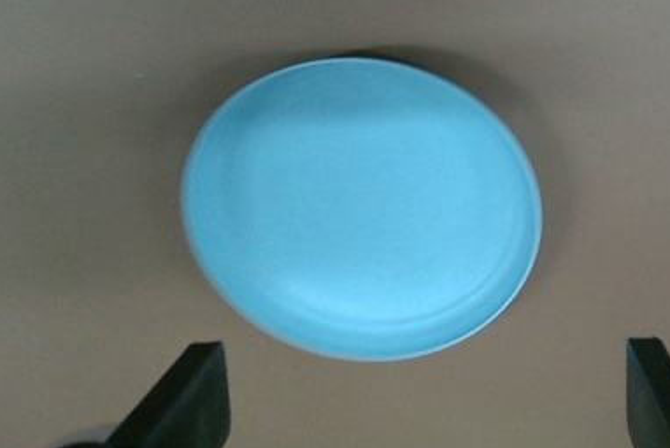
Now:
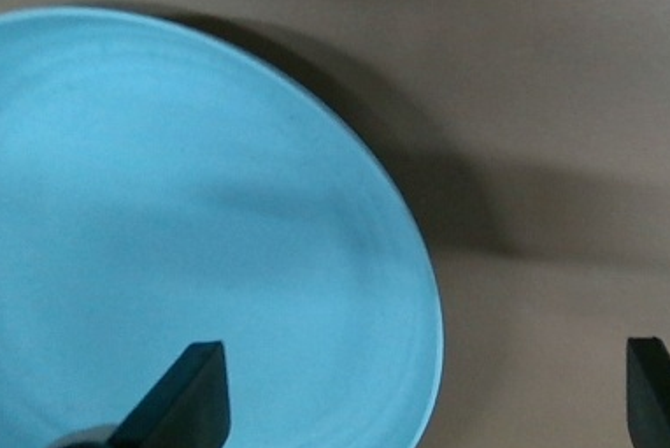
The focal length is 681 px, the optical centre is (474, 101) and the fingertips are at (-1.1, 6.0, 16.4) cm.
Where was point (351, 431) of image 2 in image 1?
[500, 257]
